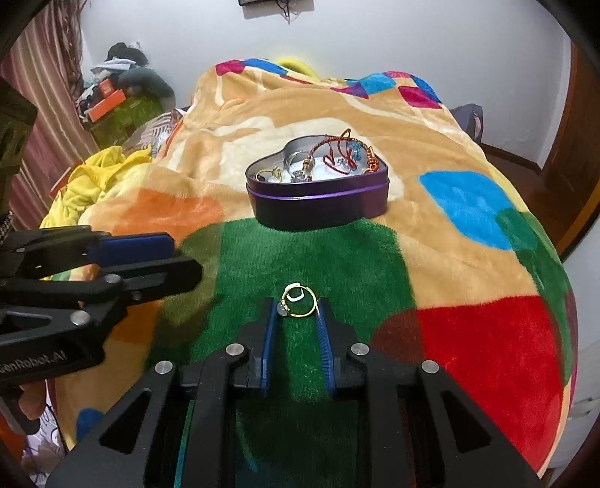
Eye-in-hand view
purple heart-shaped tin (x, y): (319, 201)
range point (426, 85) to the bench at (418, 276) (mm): not found
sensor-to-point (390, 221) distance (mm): 150
